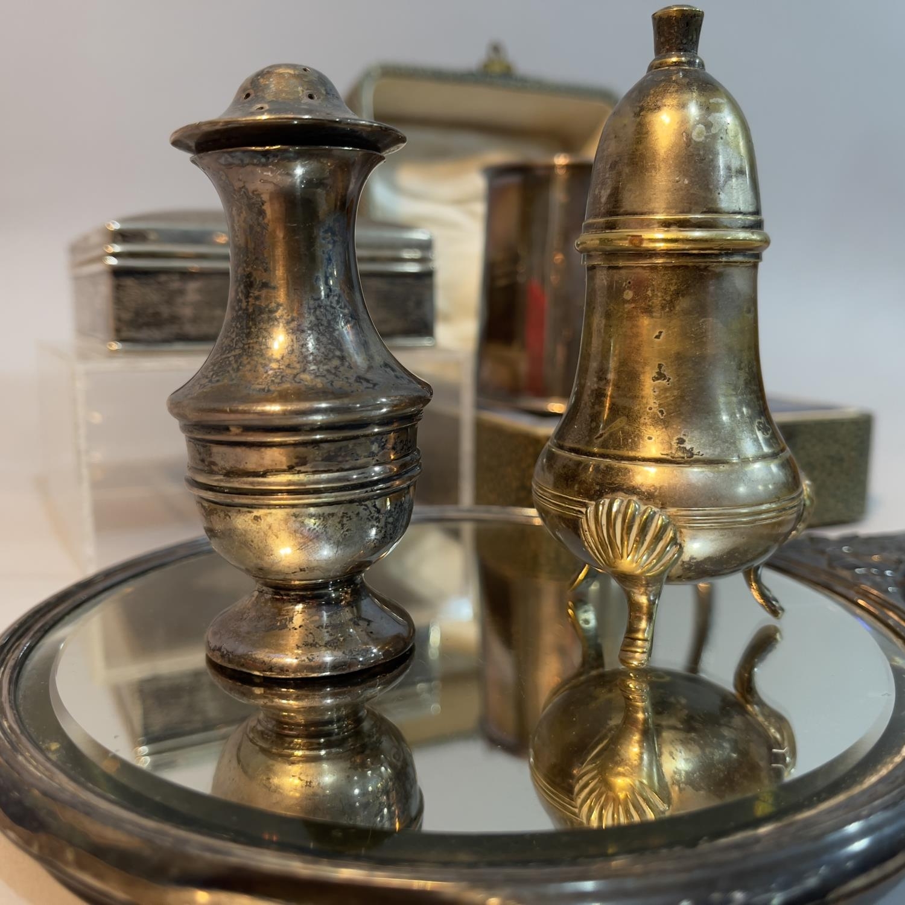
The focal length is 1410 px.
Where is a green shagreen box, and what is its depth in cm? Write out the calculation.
Pixel: (798, 423)
Edge pixels: (475, 452), (869, 455)
Size in the image = √((869 - 475)² + (455 - 452)²) = 394 px
Actual size ≈ 9.3 cm
Distance = focal length · actual size / size in the image = 1410 · 9.3 / 394 = 33.3 cm
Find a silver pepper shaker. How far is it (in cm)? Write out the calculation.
Pixel: (300, 387)
Edge pixels: (282, 65), (309, 676)
Size in the image = √((309 - 282)² + (676 - 65)²) = 612 px
Actual size ≈ 8.1 cm
Distance = focal length · actual size / size in the image = 1410 · 8.1 / 612 = 18.7 cm
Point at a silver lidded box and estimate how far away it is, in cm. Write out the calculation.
Pixel: (195, 279)
Edge pixels: (72, 279), (431, 279)
Size in the image = 431 - 72 = 359 px
Actual size ≈ 8.1 cm
Distance = focal length · actual size / size in the image = 1410 · 8.1 / 359 = 31.8 cm
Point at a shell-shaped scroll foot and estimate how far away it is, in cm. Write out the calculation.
Pixel: (631, 562)
Edge pixels: (622, 497), (646, 663)
Size in the image = √((646 - 622)² + (663 - 497)²) = 168 px
Actual size ≈ 2.3 cm
Distance = focal length · actual size / size in the image = 1410 · 2.3 / 168 = 19.3 cm
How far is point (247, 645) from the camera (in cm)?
19.7
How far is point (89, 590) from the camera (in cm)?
23.4
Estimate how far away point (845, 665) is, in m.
0.201
